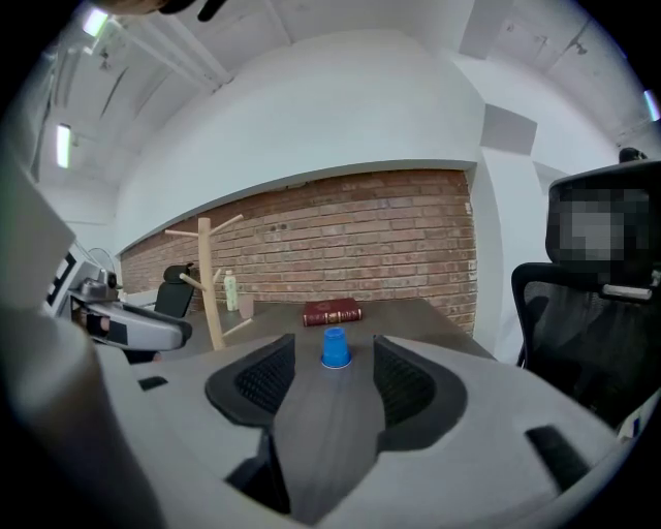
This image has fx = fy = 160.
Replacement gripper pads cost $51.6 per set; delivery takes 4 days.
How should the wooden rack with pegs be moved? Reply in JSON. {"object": "wooden rack with pegs", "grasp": "central post", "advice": "grip firmly, keep upright and avoid knocking the pegs"}
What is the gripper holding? Nothing, it's empty
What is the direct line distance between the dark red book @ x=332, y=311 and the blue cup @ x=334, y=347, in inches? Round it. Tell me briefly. I get 10 inches.
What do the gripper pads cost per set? The gripper pads cost $51.6 per set.
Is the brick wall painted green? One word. No
